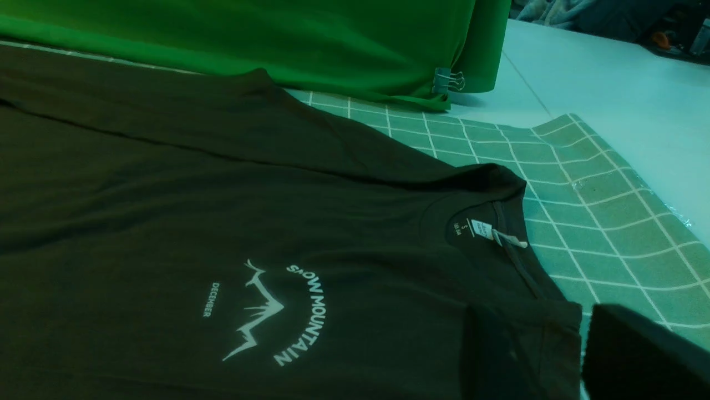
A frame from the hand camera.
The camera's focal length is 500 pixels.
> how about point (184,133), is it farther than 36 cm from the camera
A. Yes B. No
A. Yes
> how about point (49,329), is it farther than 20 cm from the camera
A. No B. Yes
B. Yes
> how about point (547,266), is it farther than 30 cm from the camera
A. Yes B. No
A. Yes
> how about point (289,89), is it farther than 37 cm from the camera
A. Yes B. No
A. Yes
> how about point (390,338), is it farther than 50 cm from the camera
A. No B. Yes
A. No
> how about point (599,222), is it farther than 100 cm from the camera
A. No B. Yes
A. No
